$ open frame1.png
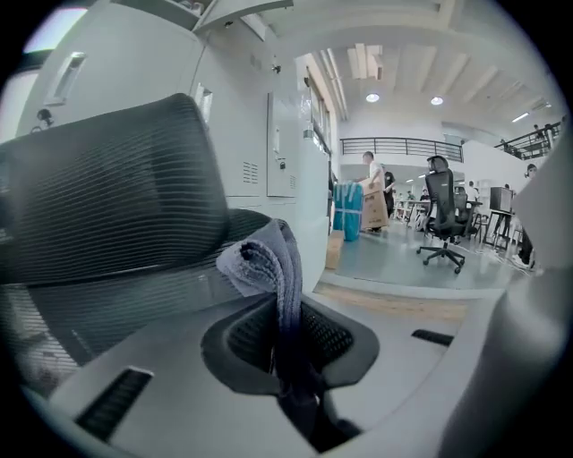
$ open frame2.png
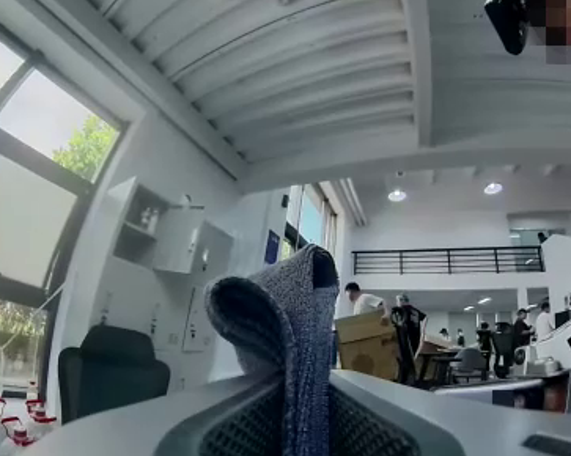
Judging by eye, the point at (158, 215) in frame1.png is 7 centimetres from the camera.
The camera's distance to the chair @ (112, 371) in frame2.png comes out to 89 centimetres.
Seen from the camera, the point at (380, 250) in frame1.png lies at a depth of 170 centimetres.
